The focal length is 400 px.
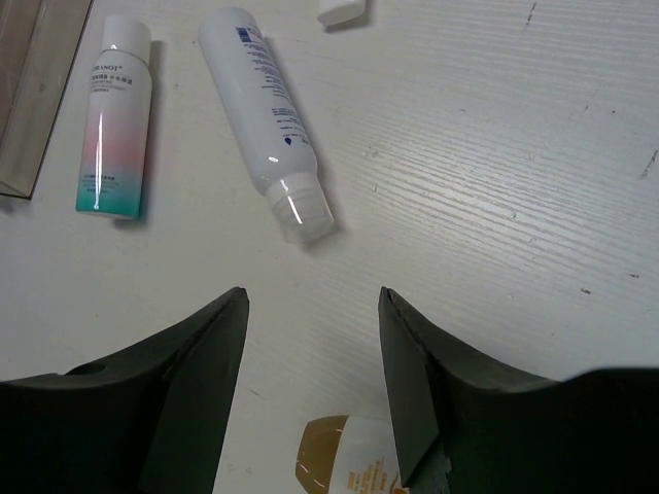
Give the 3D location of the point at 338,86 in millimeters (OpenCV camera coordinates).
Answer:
(6, -111, 268)

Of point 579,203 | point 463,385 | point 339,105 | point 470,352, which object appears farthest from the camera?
point 339,105

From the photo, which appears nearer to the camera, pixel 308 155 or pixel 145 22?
pixel 308 155

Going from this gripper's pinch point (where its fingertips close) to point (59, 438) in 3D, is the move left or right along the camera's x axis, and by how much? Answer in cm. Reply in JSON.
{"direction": "left", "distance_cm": 2.9}

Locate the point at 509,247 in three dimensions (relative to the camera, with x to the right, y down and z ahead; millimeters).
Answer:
(97, -3, 217)

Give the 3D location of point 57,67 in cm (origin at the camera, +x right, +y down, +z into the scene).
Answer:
(-27.4, -18.7, 40.1)

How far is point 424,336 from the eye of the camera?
0.324ft

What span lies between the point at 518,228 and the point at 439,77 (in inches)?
4.02

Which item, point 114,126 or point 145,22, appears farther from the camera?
point 145,22

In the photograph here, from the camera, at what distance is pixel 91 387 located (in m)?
0.057

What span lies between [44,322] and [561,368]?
0.424 m

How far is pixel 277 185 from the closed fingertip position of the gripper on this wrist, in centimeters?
10.7

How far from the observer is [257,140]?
24.1 centimetres

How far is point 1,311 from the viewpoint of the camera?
408 mm

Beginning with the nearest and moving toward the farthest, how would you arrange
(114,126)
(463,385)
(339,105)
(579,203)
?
(463,385) < (579,203) < (339,105) < (114,126)

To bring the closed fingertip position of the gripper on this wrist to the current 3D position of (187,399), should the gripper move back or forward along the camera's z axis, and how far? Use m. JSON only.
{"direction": "back", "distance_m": 0.060}

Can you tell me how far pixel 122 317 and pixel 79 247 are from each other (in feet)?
0.281

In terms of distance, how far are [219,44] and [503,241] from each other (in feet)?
0.701

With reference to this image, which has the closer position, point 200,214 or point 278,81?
point 278,81

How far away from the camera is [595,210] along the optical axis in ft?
0.662

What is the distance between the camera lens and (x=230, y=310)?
0.125 m

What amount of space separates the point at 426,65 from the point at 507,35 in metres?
0.046

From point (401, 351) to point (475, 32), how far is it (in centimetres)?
21.1

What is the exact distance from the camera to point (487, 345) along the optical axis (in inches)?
8.55

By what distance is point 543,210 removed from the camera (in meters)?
0.212

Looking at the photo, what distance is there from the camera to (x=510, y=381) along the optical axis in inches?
2.70

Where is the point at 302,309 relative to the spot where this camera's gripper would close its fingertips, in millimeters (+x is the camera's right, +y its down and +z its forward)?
(-12, 20, 116)
